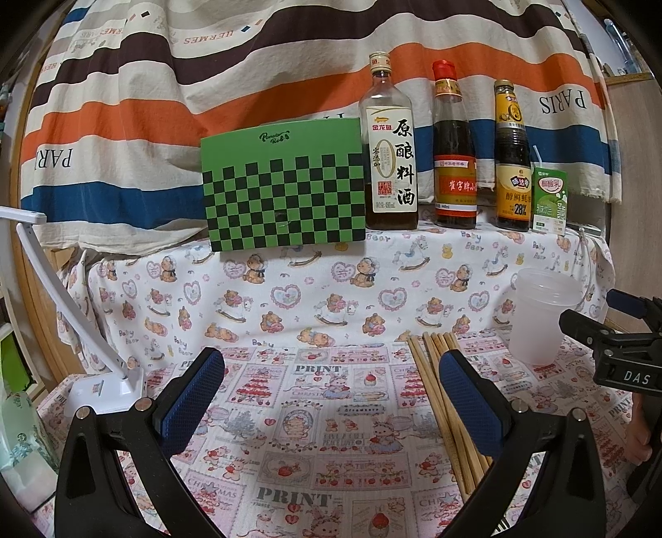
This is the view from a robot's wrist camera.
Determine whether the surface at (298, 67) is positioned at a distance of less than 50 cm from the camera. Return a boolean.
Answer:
True
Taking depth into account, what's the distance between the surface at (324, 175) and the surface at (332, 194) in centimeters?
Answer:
2.1
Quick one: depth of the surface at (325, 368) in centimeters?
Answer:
28.6
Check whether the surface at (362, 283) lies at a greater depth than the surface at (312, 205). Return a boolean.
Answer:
True
